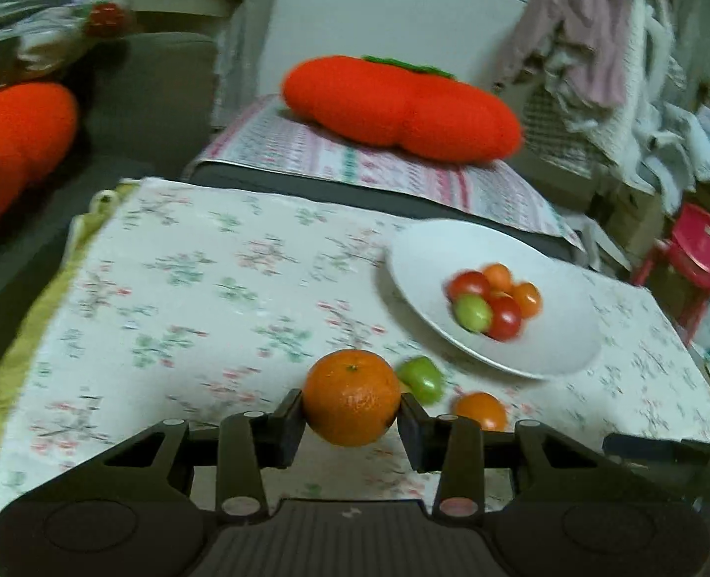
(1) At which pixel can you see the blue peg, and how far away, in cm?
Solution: blue peg not found
